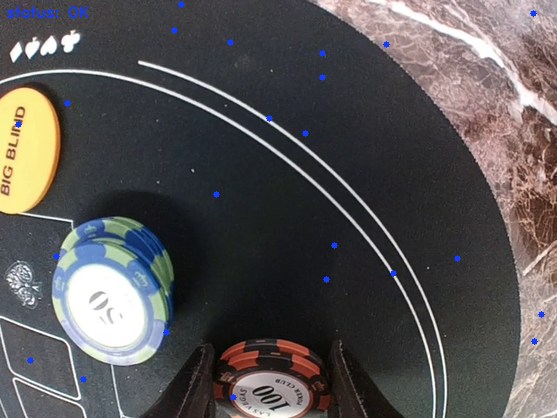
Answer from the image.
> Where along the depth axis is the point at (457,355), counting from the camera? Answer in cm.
9.9 cm.
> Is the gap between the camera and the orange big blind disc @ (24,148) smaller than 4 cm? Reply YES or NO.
NO.
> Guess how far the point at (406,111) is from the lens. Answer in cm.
9.1 cm.
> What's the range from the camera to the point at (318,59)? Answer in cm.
8.9 cm.
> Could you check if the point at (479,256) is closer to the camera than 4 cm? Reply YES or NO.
NO.
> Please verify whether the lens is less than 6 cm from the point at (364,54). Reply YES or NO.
NO.
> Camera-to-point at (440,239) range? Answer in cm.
9.5 cm.
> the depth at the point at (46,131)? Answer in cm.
8.5 cm.
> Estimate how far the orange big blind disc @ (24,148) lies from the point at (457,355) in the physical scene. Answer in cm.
19.2 cm.
